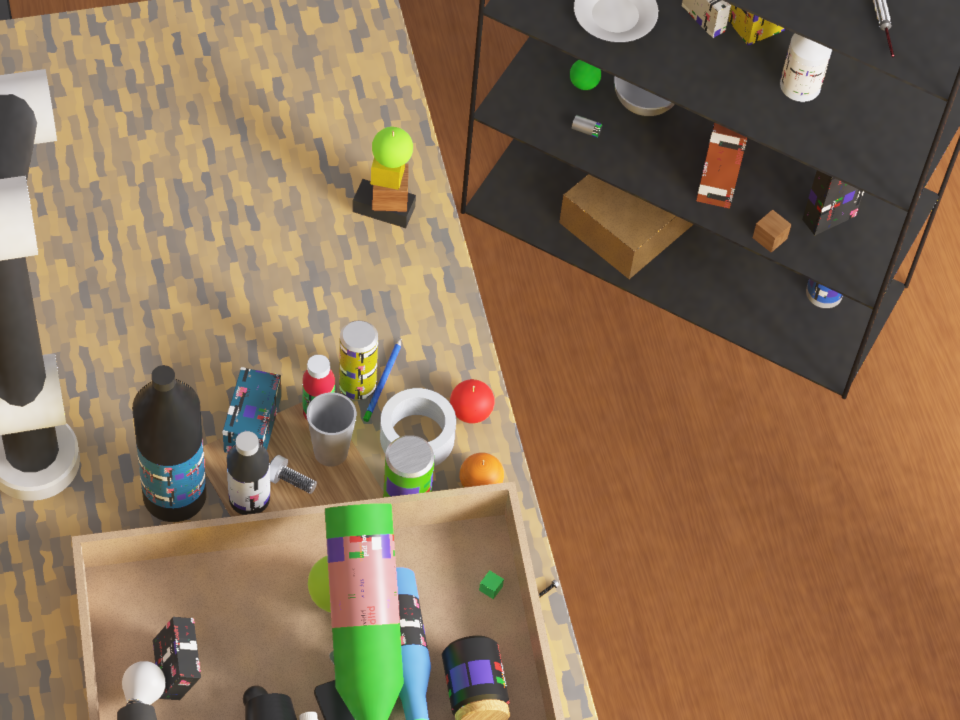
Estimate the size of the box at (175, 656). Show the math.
Real size: about 10.6 cm
Endpoints: (171, 618), (181, 698)
Apparent size = sqrt((181 - 171)^2 + (698 - 618)^2) = 81 px
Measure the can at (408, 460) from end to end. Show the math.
Real size: about 8.0 cm
Endpoints: (407, 494), (410, 435)
Apparent size = sqrt((410 - 407)^2 + (494 - 435)^2) = 59 px
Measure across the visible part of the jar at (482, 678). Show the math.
Real size: about 7.4 cm
Endpoints: (447, 685), (503, 675)
Apparent size = sqrt((503 - 447)^2 + (685 - 675)^2) = 57 px
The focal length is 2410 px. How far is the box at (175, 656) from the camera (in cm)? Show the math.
Depth = focal length * real size / apparent size = 2410 * 10.6 / 81 = 315.4 cm
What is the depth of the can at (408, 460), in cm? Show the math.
Depth = focal length * real size / apparent size = 2410 * 8.0 / 59 = 326.8 cm
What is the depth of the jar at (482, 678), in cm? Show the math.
Depth = focal length * real size / apparent size = 2410 * 7.4 / 57 = 312.9 cm
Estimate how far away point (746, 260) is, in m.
4.554
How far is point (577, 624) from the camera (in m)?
4.129
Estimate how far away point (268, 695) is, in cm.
308.9
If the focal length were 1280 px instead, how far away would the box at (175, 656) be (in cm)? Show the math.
Depth = focal length * real size / apparent size = 1280 * 10.6 / 81 = 167.5 cm
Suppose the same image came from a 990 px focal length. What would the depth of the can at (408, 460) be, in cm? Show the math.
Depth = focal length * real size / apparent size = 990 * 8.0 / 59 = 134.2 cm
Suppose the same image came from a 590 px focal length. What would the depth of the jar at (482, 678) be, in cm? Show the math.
Depth = focal length * real size / apparent size = 590 * 7.4 / 57 = 76.6 cm
